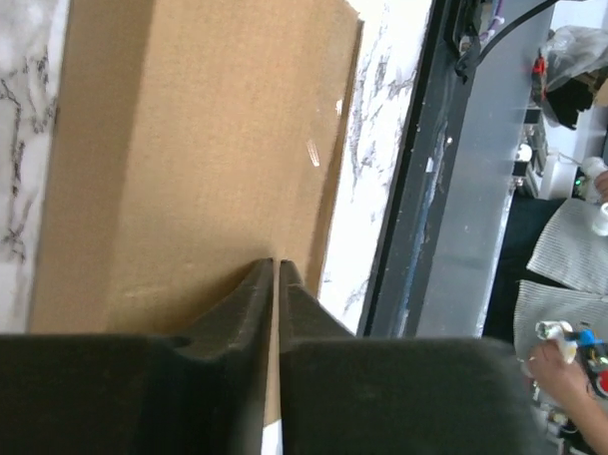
the brown cardboard express box near (196, 153) horizontal side vs hand = left
the brown cardboard express box near (196, 153) forward offset from fingertips along the approach axis (meters) = 0.007
